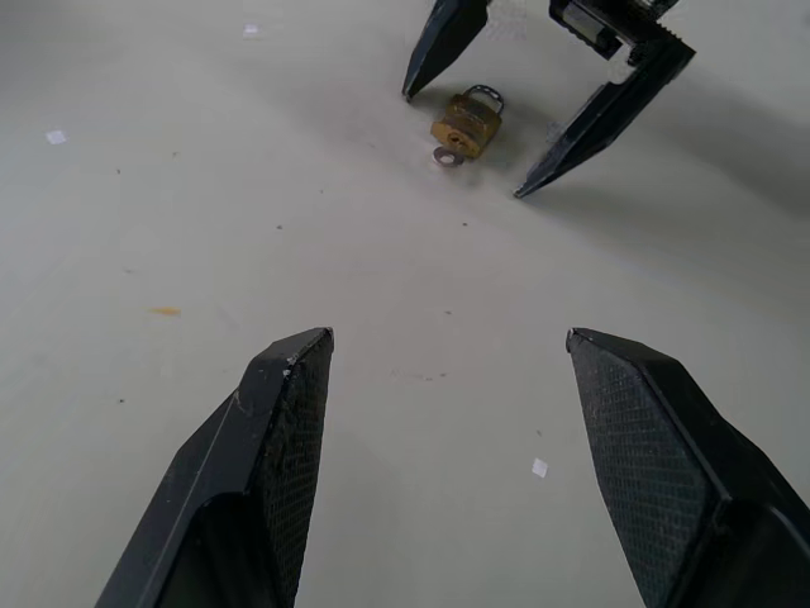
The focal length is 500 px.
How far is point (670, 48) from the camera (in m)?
0.18
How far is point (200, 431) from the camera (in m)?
0.07
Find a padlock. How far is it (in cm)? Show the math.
Position in the image: (465, 124)
Edge pixels: (449, 104), (493, 135)
Apparent size = sqrt((493 - 449)^2 + (135 - 104)^2) = 54 px
Physical size: about 2.4 cm
Depth = focal length * physical size / apparent size = 500 * 2.4 / 54 = 22.2 cm
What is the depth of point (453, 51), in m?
0.22
